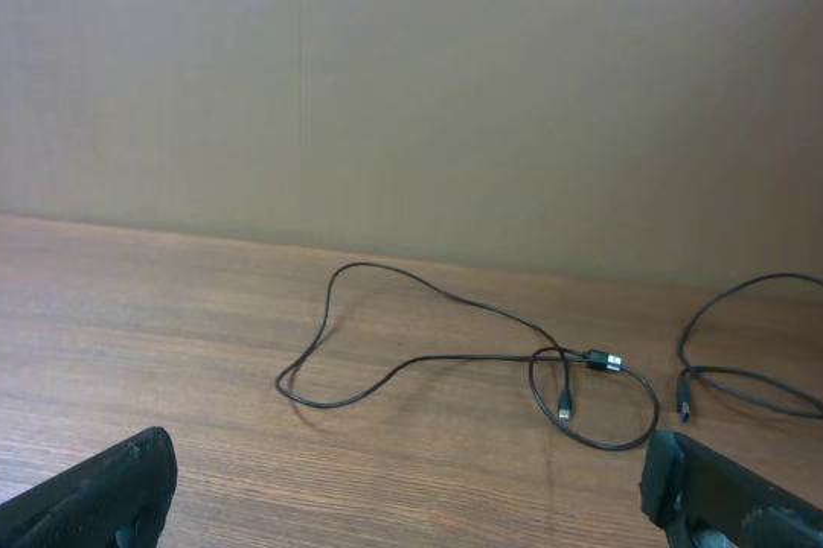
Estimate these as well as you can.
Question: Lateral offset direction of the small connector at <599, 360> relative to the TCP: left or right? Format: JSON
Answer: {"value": "right"}

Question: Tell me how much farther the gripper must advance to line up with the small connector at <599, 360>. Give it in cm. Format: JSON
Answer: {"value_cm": 30.5}

